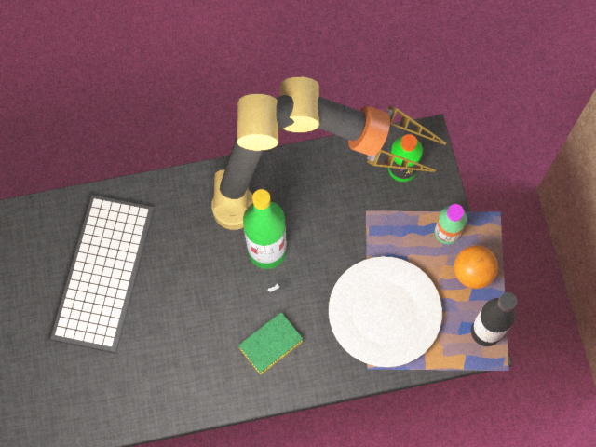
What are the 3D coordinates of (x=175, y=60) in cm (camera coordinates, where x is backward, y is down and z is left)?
(-295.7, -45.4, 34.2)

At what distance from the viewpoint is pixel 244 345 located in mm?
1999

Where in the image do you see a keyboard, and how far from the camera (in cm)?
[102, 274], 205.7 cm

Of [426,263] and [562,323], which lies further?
[562,323]

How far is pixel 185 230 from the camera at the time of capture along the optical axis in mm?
2102

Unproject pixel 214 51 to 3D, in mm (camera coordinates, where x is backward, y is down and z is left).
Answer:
(-2965, -481, 233)

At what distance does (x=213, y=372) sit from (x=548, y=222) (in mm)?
1156

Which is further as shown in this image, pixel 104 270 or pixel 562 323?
pixel 562 323

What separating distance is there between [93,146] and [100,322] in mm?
954

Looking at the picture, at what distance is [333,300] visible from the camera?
2.038 m

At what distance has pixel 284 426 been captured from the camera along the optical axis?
2629 mm

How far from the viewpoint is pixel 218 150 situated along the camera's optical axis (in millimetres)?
2869

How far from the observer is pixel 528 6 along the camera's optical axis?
118.30 inches

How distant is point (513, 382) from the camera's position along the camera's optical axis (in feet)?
8.731

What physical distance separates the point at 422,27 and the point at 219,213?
1204 millimetres

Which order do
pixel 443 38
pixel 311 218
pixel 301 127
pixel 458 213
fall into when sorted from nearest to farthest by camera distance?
pixel 301 127 → pixel 458 213 → pixel 311 218 → pixel 443 38

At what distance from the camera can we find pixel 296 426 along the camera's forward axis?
263.0cm

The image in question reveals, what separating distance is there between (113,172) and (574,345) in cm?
128.9
